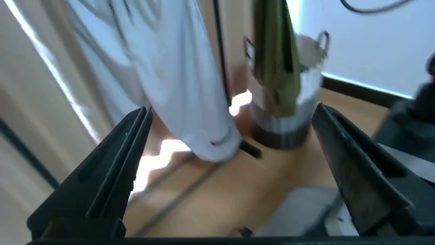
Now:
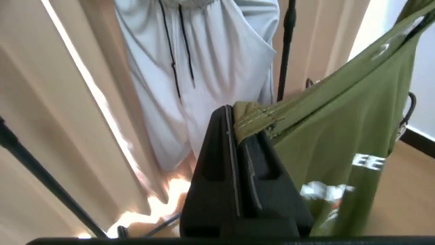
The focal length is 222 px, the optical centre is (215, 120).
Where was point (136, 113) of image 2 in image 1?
[87, 76]
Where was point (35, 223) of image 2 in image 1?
out of view
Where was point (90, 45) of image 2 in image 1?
out of view
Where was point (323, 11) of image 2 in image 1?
out of view
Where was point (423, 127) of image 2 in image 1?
[349, 75]
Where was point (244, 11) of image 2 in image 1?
out of view
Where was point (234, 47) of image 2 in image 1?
out of view
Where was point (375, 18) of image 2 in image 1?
out of view
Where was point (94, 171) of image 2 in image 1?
[52, 143]
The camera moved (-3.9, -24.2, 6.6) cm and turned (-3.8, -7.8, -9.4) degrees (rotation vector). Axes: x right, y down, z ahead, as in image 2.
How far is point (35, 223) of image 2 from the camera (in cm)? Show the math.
Same point in image 1: out of view, so can't triangulate
Depth ≈ 75.6 cm
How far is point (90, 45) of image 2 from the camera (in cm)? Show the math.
Same point in image 1: out of view, so can't triangulate
Depth ≈ 52.7 cm
